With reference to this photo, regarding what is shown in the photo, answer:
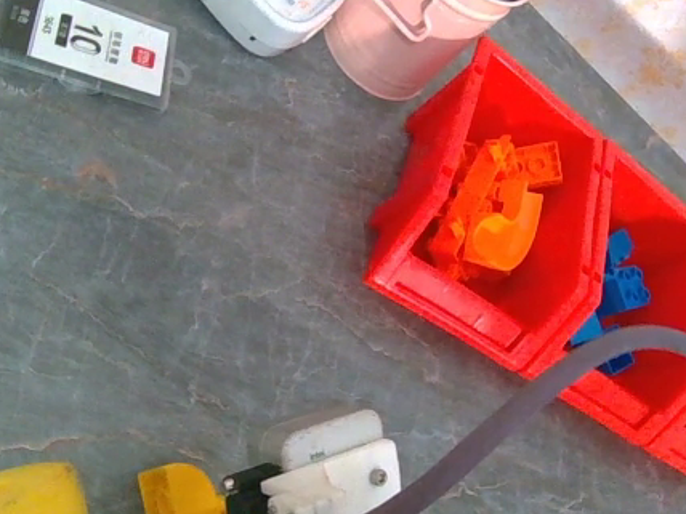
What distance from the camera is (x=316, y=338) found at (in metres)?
0.359

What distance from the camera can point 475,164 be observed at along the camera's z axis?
419mm

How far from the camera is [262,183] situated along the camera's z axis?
377 millimetres

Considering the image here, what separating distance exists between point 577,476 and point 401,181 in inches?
9.29

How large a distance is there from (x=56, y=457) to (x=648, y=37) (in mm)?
627

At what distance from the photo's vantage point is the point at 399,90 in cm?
44.6

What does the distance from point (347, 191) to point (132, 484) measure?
21.2 centimetres

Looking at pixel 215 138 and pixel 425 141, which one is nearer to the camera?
pixel 215 138

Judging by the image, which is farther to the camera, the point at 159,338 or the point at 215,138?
the point at 215,138

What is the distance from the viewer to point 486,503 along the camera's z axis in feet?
1.241

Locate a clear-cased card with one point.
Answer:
(76, 34)

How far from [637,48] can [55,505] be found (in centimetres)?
68.3

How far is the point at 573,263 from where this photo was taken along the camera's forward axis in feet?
1.258

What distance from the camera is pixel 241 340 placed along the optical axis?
1.103 feet

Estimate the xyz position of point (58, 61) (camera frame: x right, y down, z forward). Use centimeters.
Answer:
(-14.4, -9.9, 32.7)

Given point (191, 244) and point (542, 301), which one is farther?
point (542, 301)

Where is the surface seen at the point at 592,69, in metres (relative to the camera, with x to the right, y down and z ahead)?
(0.255, -0.192, 0.628)

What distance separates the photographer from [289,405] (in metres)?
0.336
